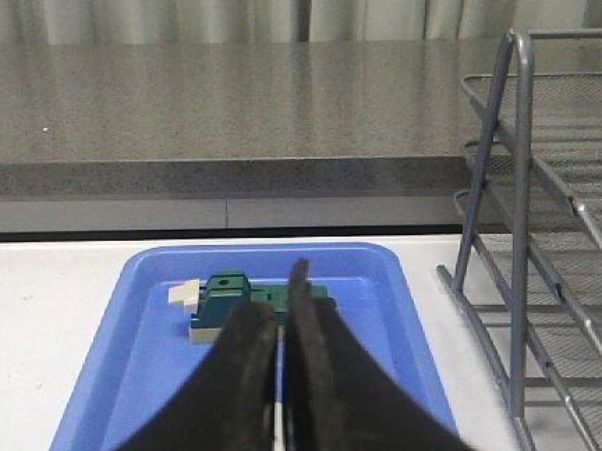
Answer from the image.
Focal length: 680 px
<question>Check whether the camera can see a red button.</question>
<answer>no</answer>
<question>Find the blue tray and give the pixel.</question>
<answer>(147,358)</answer>
